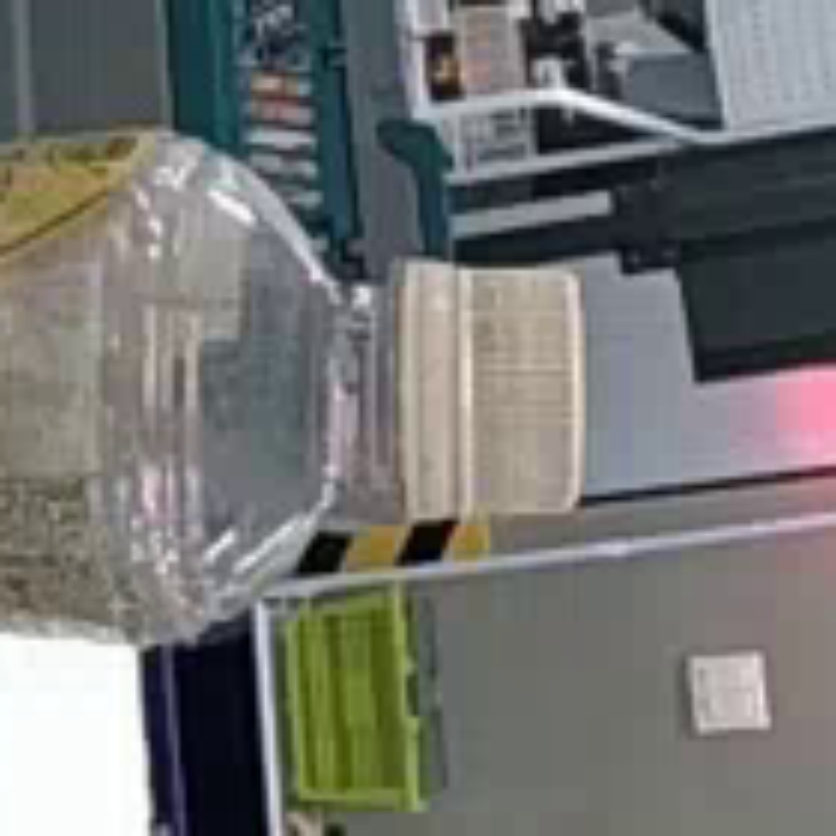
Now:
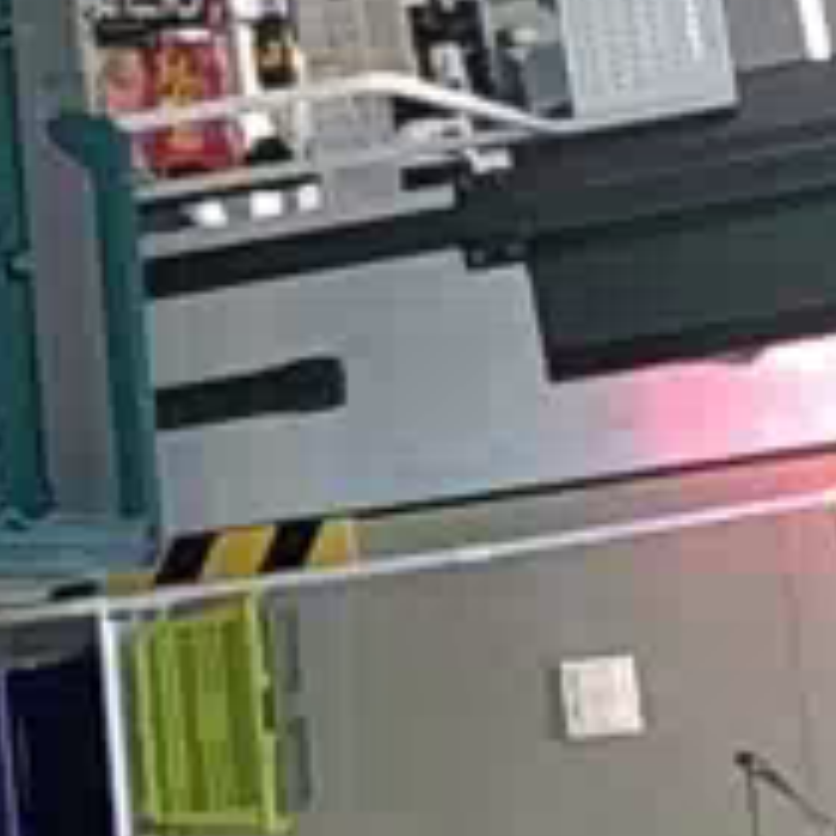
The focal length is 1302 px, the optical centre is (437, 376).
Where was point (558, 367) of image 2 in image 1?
[705, 368]
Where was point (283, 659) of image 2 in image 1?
[424, 648]
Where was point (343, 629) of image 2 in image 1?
[480, 621]
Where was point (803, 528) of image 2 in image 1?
out of view
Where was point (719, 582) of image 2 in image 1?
out of view
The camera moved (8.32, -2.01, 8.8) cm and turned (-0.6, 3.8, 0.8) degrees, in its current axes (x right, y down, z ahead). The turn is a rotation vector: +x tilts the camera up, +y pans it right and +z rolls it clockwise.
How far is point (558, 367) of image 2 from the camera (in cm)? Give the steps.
Match in image 1: (705, 368)
Lens distortion: small
Without the rotation = (705, 368) rotated by (0.6, -3.8, -0.8) degrees = (616, 351)
Parallax in x = 616 - 558 = 58 px
Pixels from centre = 616 - 437 = 179 px
Depth = (focal length * move right - pixels from centre * move ahead) / parallax = (1302 * 8.32 - 179 * 8.8) / 58 = (10832.64 - 1575.2) / 58 = 9257.44 / 58 = 159.6 cm
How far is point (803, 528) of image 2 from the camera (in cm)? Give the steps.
Match in image 1: out of view, so can't triangulate
Estimated depth ≈ 212.7 cm
